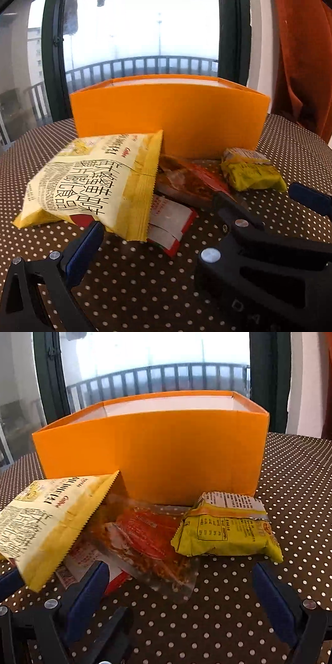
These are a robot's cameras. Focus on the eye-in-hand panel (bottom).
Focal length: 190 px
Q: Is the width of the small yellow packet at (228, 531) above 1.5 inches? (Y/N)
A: Y
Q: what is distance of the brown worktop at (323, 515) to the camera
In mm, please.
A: about 210 millimeters
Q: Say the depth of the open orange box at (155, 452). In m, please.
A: about 0.201 meters
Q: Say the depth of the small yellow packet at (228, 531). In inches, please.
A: about 6.4 inches
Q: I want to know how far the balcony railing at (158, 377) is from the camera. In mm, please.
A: about 1673 millimeters
